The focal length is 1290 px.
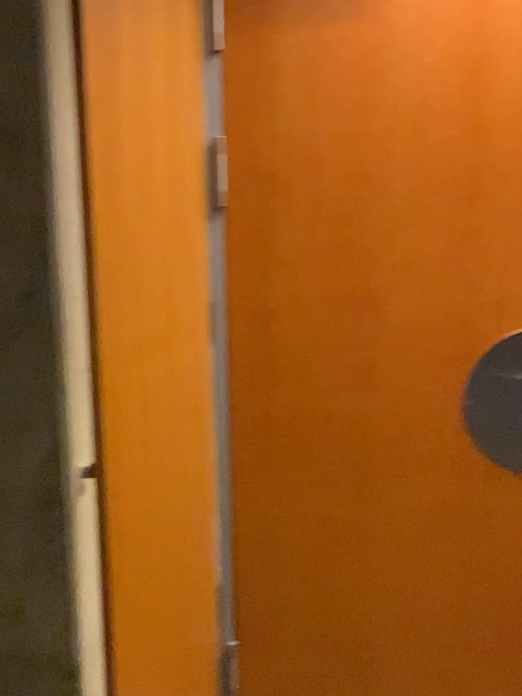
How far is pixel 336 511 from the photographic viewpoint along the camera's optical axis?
3.21 meters

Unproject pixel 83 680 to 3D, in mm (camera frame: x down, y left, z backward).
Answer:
(658, 351, -2495)

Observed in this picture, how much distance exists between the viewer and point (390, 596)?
3.23 m

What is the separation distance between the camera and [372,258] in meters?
3.10

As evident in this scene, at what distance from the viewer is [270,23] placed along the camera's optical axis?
9.96 feet

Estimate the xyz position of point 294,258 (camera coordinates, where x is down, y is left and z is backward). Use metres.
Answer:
(-0.21, -0.08, -3.11)

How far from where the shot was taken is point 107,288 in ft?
8.67

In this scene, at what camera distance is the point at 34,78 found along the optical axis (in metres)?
2.17

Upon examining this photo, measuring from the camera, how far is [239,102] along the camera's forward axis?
3053mm

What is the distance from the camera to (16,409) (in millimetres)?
2257

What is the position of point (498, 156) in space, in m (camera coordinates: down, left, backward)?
(-0.44, -0.54, -3.05)

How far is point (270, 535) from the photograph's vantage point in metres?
3.22
